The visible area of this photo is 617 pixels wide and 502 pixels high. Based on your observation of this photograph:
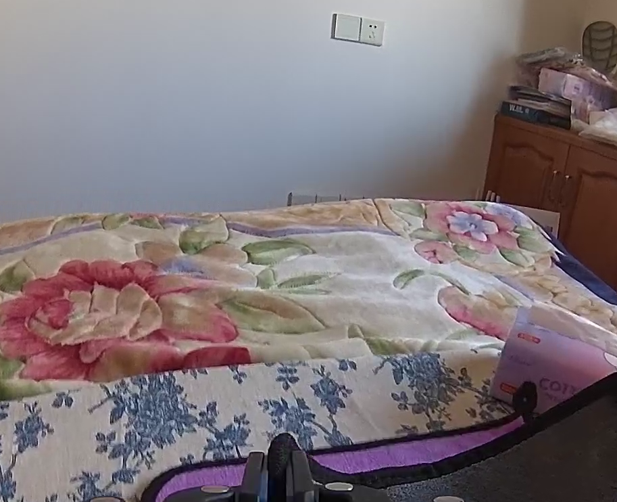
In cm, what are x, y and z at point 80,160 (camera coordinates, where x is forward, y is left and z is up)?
(132.2, 64.0, 28.2)

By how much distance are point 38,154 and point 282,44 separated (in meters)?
0.76

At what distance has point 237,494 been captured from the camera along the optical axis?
0.311 ft

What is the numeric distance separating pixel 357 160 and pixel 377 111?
0.18 meters

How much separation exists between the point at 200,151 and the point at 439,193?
83.9 centimetres

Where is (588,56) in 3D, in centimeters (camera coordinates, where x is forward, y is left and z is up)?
(166.7, -109.6, 81.9)

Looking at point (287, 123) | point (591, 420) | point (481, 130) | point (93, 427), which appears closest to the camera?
point (591, 420)

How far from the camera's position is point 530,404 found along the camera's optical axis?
1.136 ft

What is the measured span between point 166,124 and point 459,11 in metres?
1.03

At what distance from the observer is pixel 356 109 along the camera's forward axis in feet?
5.08

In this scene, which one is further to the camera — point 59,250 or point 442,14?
point 442,14

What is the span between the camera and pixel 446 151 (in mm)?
1701

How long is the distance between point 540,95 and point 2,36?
1.66 meters

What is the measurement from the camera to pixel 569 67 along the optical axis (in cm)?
145.2

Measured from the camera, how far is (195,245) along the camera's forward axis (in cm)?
66.3

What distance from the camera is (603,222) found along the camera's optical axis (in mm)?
1270

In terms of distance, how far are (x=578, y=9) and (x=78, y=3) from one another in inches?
70.30

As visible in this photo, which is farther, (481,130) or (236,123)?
(481,130)

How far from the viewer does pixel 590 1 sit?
161.4cm

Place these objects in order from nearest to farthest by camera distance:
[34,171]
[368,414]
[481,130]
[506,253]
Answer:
[368,414]
[506,253]
[34,171]
[481,130]

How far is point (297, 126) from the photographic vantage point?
1507 mm

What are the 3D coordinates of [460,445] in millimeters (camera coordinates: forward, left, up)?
(314, -106, -128)

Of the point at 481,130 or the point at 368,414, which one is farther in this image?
the point at 481,130
